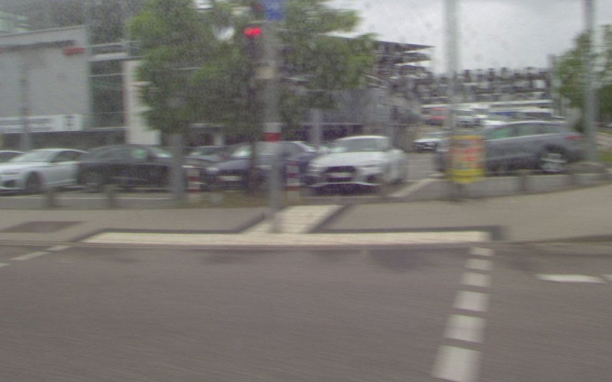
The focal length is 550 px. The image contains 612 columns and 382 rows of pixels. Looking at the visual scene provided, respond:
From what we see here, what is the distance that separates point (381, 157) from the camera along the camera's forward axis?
13.4 meters

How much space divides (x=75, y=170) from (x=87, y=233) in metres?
10.0

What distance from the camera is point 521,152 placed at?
54.1ft

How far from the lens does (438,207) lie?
10.0 metres

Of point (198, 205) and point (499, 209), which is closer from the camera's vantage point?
point (499, 209)

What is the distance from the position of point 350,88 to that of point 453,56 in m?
2.06

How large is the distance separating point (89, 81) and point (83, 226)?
28.0 metres

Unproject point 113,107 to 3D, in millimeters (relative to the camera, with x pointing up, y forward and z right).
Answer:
(5292, 35543, -12529)

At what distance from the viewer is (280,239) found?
26.6 feet

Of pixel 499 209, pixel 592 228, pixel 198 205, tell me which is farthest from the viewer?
pixel 198 205

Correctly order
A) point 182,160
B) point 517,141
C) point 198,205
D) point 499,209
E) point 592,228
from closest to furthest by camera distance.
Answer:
point 592,228, point 499,209, point 198,205, point 182,160, point 517,141

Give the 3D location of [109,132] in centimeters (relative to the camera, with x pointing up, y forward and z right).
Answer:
(360, 3485, -1249)

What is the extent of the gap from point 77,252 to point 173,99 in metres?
4.24

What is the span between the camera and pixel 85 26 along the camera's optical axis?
34.5 metres

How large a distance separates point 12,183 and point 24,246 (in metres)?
8.91

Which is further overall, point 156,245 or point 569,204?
point 569,204

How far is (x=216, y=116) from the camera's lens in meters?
11.6

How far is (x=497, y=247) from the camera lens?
724cm

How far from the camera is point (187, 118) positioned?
1090 cm

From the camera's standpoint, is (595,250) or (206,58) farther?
(206,58)

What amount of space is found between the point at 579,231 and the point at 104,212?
341 inches

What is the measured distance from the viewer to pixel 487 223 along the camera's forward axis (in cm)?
855

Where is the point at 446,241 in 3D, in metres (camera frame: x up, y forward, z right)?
(-0.68, 7.69, 1.97)
